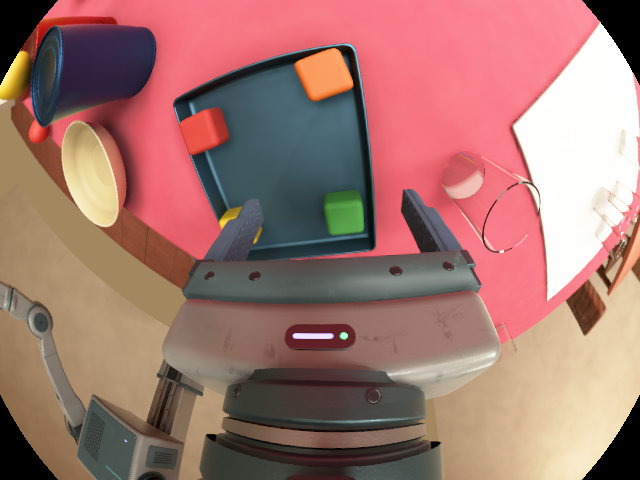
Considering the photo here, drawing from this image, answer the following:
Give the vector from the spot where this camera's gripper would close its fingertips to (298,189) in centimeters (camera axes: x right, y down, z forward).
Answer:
(-3.2, -2.9, 7.4)

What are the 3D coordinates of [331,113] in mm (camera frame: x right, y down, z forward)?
(11, -122, 182)

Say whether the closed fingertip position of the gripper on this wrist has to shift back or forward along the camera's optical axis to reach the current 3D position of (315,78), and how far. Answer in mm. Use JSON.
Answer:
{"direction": "back", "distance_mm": 26}

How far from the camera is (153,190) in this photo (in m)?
0.241

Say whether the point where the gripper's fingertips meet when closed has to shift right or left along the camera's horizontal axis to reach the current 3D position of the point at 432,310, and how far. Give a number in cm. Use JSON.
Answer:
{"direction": "right", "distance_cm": 2.5}

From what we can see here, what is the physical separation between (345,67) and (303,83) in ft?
0.119

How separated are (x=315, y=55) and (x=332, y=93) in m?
0.036

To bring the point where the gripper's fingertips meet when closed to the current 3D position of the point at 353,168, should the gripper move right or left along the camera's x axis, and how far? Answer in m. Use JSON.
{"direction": "right", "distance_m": 0.027}

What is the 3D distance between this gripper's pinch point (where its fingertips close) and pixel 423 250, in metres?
0.078

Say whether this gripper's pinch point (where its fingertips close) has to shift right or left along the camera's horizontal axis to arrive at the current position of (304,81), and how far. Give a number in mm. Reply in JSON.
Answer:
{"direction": "left", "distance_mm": 20}

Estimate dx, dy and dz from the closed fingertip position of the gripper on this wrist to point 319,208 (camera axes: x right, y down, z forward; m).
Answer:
(-0.009, -0.009, 0.087)

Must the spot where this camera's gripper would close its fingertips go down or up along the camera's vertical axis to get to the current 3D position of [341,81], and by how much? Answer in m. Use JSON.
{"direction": "up", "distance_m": 0.097}

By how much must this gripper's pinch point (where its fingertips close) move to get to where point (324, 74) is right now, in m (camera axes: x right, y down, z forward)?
(-0.005, -0.102, -0.028)

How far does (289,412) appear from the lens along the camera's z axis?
0.105 ft

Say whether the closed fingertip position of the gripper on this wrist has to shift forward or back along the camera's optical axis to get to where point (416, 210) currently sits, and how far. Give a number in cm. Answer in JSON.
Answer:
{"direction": "back", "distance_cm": 3.7}

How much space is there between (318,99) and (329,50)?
0.145 feet

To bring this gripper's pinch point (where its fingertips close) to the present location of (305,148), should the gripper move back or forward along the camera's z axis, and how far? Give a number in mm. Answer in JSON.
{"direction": "forward", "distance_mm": 44}

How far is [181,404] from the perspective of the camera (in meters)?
0.462

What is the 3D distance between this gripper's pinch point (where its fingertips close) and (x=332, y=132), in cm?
8.5

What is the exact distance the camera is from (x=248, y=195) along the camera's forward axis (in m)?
0.242
